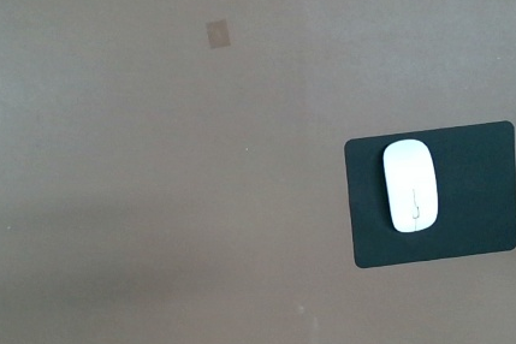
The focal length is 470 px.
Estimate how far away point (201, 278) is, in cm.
58.5
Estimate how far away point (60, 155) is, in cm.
55.6
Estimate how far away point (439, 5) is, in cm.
53.3
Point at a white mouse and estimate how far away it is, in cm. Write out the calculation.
Position in the image: (408, 166)
Endpoints: (404, 139), (417, 230)
Apparent size = √((417 - 404)² + (230 - 139)²) = 92 px
Physical size ≈ 11.0 cm
Distance = focal length · physical size / apparent size = 470 · 11.0 / 92 = 56.2 cm
